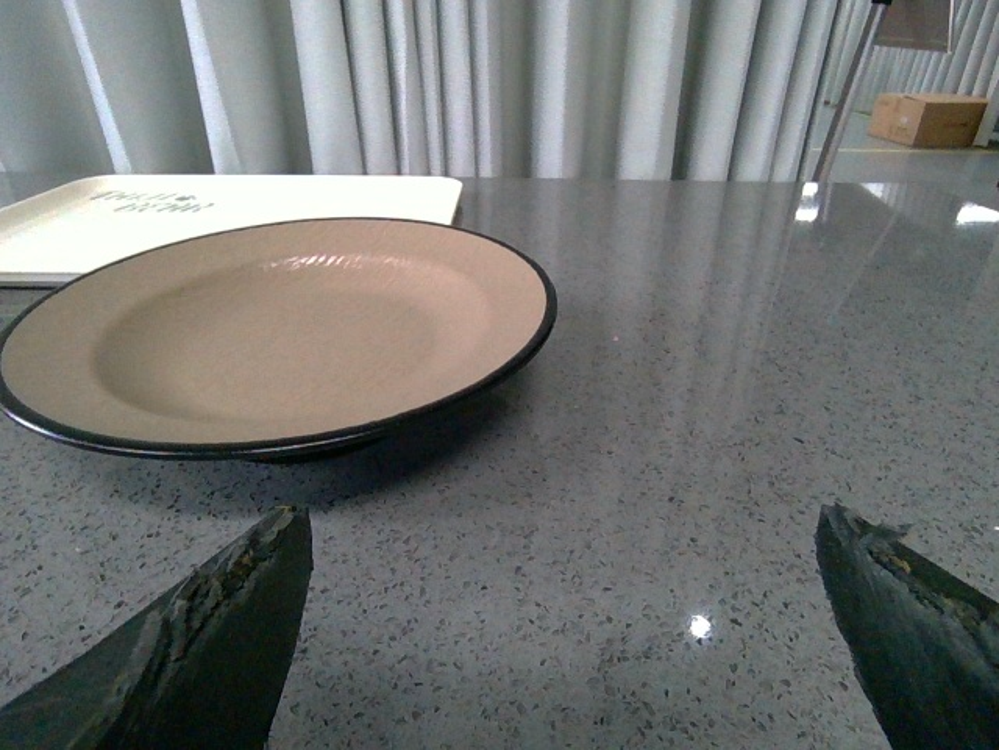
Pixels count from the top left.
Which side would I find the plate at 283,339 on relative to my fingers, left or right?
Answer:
left
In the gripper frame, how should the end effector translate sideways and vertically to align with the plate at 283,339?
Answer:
left by 113 mm, down by 63 mm
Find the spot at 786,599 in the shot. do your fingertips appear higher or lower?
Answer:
higher
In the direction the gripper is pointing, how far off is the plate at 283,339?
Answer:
194 mm
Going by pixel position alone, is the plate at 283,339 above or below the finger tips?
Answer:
above
